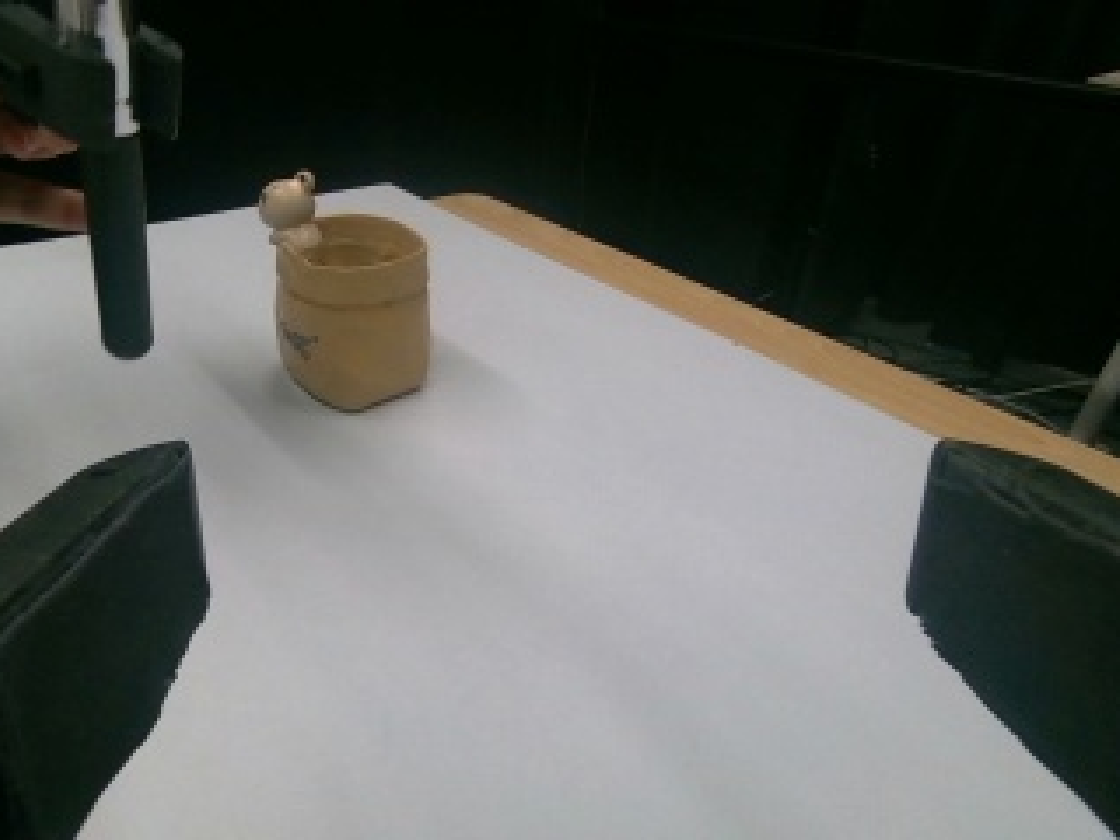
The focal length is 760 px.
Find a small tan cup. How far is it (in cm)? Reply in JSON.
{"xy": [351, 313], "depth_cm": 35.2}
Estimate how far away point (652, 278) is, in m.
0.597
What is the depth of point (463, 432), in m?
0.372
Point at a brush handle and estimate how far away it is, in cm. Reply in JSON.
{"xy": [117, 246], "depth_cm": 23.2}
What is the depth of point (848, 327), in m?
1.912
